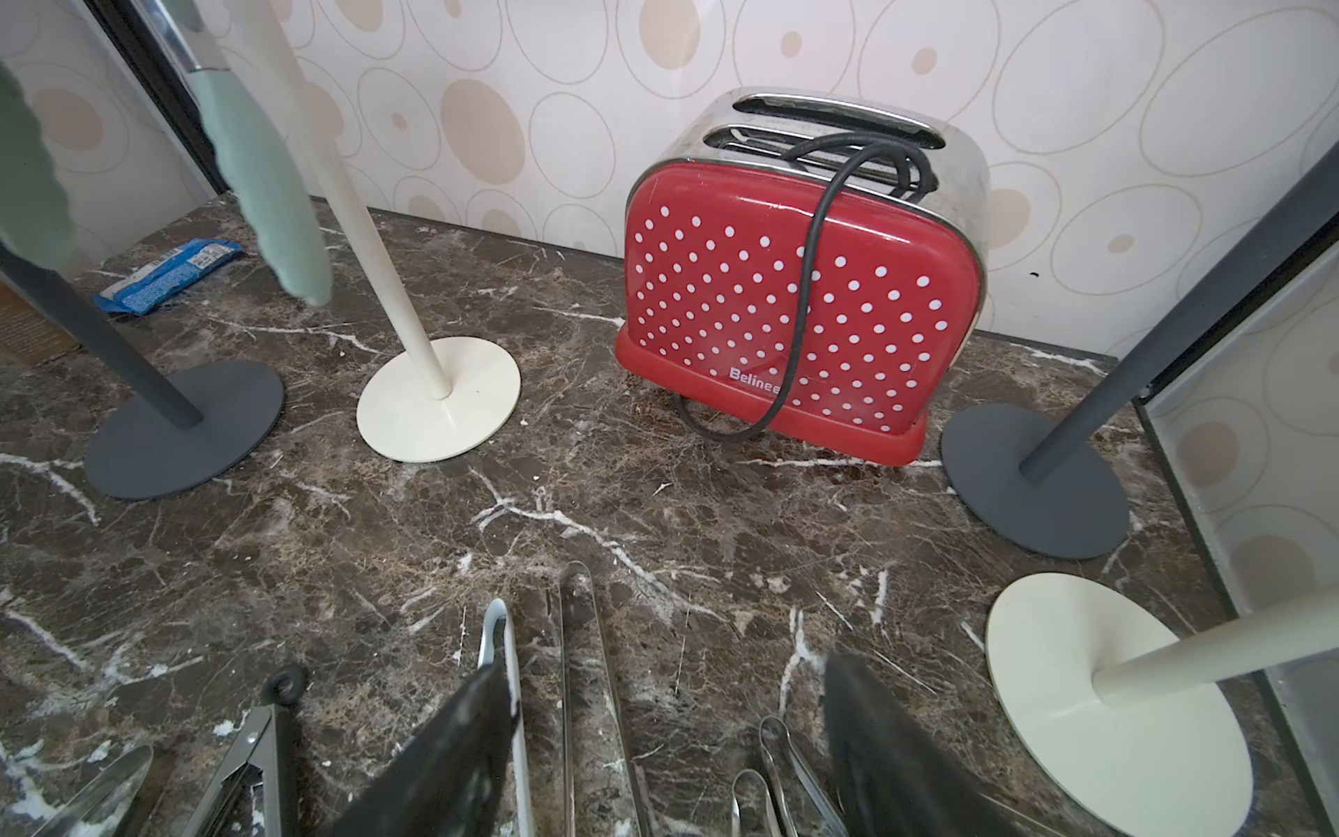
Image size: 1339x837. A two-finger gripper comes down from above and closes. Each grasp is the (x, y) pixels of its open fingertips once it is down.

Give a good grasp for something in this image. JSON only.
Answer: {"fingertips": [[469, 647], [532, 624]]}

